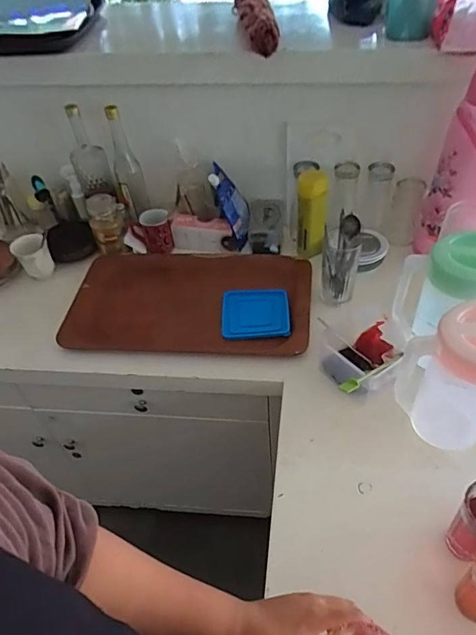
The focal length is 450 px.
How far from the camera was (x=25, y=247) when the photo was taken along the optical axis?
1.080 meters

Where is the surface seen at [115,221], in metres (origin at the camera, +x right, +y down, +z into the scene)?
(-0.278, -0.203, 1.124)

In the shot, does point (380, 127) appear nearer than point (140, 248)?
Yes

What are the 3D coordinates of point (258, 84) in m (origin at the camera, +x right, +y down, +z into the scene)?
(0.044, -0.438, 1.000)

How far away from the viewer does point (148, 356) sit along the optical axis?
91.7cm

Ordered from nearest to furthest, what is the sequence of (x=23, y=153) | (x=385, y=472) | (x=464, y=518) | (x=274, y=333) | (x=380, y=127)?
(x=464, y=518), (x=385, y=472), (x=274, y=333), (x=380, y=127), (x=23, y=153)

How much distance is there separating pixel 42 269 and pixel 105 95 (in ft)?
1.273

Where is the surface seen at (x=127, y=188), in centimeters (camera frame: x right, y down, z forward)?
(-25.9, -28.7, 117.3)

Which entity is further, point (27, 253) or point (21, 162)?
point (21, 162)

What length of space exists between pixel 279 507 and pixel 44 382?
22.26 inches

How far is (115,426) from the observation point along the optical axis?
107.9 centimetres

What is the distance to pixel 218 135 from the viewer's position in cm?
110.9

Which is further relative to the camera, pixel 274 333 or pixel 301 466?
pixel 274 333

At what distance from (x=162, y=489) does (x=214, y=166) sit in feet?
2.922

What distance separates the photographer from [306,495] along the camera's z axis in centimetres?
67.0

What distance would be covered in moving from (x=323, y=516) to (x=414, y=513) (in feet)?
0.453

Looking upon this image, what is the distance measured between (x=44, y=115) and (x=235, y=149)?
0.402m

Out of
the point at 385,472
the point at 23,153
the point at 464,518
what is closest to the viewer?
the point at 464,518

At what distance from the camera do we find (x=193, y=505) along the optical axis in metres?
1.338

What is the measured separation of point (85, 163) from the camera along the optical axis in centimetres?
113.0

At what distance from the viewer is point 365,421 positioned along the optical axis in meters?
0.752

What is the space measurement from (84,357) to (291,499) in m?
0.513

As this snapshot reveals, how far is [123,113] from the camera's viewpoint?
3.632ft
